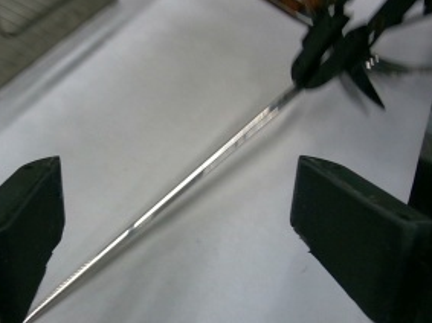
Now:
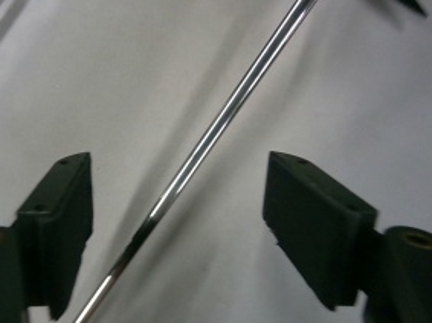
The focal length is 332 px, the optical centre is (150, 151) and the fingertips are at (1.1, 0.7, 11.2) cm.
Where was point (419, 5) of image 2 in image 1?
[381, 102]
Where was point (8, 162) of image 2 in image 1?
[71, 142]
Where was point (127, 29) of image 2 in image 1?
[172, 74]
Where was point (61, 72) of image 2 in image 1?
[121, 91]
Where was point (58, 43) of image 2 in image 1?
[122, 73]
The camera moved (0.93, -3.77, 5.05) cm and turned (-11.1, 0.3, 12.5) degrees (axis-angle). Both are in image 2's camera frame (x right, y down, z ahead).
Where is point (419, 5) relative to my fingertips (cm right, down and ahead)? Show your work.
In image 1: (381, 102)
Lens distortion: small
Without the rotation = (381, 102) rotated by (11.1, -0.3, -12.5) degrees = (369, -19)
Parallax in x = 369 − 419 = -50 px
Pixels from centre = 369 − 150 = 219 px
Depth = (focal length × move right − pixels from centre × move ahead) ÷ parallax = (332 × 0.93 − 219 × 5.05) ÷ (-50) = (308.76 − 1105.95) ÷ (-50) = -797.19 ÷ (-50) = 15.9 cm
Right of the camera ≈ 13.0 cm
Down from the camera ≈ -7.2 cm
From the fingertips = (right, down, depth) − fingertips = (13.0, -7.2, 15.9) − (1.1, 0.7, 11.2) = (11.9, -7.9, 4.7) cm
Would the fingertips close on that exact spot? no
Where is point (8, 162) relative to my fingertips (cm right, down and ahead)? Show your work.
In image 1: (71, 142)
Lens distortion: small
Without the rotation = (71, 142) rotated by (11.1, -0.3, -12.5) degrees = (60, 95)
Parallax in y = 95 − 162 = -67 px
Pixels from centre = 95 − 151 = -56 px
Depth = (focal length × move down − pixels from centre × move ahead) ÷ parallax = (332 × (-3.77) − (-56) × 5.05) ÷ (-67) = (-1251.64 − (-282.8)) ÷ (-67) = -968.84 ÷ (-67) = 14.5 cm
Right of the camera = (x − centre x) × depth ÷ focal length = (8 − 150) × 14.5 ÷ 332 = -6.2 cm
Down from the camera = (y − centre y) × depth ÷ focal length = (162 − 151) × 14.5 ÷ 332 = 0.5 cm
From the fingertips = (right, down, depth) − fingertips = (-6.2, 0.5, 14.5) − (1.1, 0.7, 11.2) = (-7.3, -0.2, 3.3) cm
Would the fingertips close on that exact spot? no
